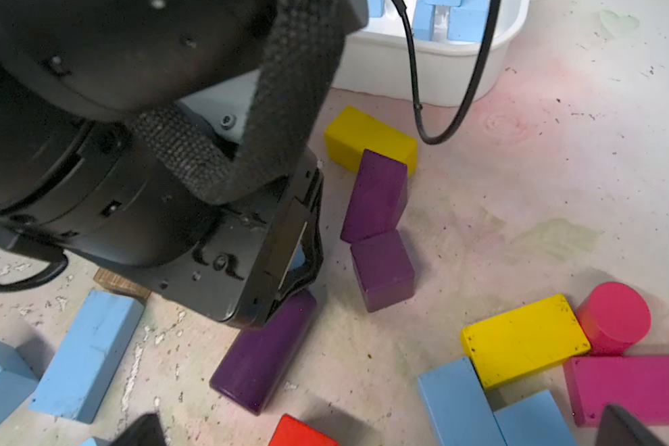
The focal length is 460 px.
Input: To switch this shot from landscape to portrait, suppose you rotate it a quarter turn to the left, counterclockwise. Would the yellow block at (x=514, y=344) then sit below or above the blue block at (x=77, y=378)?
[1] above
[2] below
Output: [1] above
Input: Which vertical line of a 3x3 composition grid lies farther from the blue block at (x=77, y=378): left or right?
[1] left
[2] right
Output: [2] right
